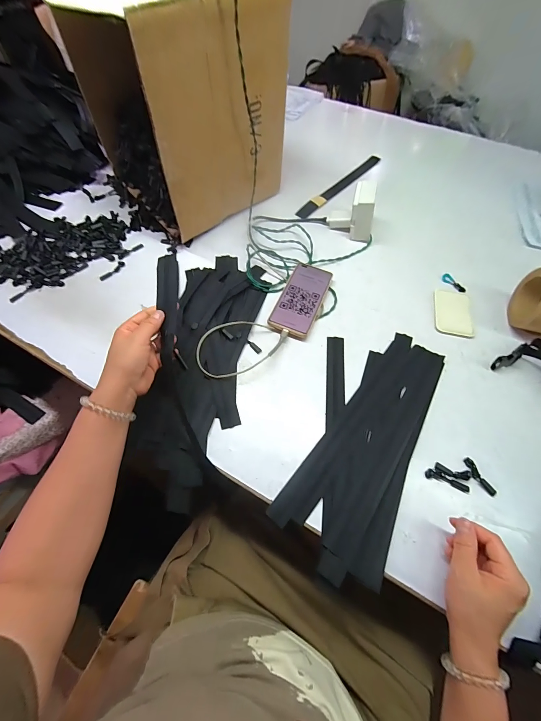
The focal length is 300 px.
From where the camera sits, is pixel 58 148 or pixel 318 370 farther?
pixel 58 148

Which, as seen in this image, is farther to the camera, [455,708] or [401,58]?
[401,58]

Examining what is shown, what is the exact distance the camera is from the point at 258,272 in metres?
0.62

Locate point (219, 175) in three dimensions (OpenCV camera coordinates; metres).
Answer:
(-0.101, -0.366, 0.589)

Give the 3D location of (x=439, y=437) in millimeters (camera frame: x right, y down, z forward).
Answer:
(253, 116, 448)

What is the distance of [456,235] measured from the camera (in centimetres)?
68.6

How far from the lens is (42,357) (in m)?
0.51

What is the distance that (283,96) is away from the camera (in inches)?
22.63

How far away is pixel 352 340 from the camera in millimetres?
531

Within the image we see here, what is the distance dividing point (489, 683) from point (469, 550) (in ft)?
0.35

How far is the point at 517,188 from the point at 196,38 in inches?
32.93

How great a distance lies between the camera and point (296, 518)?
1.289 feet

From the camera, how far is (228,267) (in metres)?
0.62

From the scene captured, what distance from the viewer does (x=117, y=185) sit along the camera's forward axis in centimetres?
71.3

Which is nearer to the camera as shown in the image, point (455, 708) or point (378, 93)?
point (455, 708)

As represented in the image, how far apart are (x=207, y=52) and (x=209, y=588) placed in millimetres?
788

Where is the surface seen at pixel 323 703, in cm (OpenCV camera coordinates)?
(5.4, 34.7, 30.2)

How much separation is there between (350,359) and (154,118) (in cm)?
47.8

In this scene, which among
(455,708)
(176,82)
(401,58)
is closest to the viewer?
(455,708)

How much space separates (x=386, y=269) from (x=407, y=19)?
1.62m

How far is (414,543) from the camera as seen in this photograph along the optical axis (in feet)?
1.24

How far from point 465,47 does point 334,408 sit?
1913 millimetres

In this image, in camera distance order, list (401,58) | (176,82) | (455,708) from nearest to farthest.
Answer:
(455,708) < (176,82) < (401,58)
